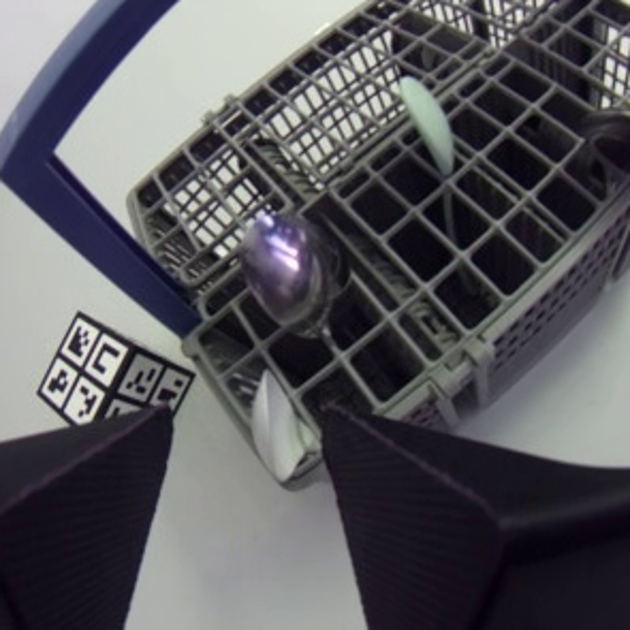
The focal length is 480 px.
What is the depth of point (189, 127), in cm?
40.8
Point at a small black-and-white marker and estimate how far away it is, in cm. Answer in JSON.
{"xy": [112, 368], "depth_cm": 25.5}
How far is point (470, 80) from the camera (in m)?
0.15
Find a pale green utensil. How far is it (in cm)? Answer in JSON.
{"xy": [426, 116], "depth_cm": 12.7}
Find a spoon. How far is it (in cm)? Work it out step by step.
Position in the image: (278, 432)
Endpoints: (255, 399), (301, 464)
Span in the image = √((301 − 255)² + (464 − 399)²) = 80 px
Actual span ≈ 2.3 cm
Distance from the camera = focal length × actual span ÷ span in the image = 480 × 2.3 ÷ 80 = 13.8 cm
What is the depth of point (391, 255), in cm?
14.1
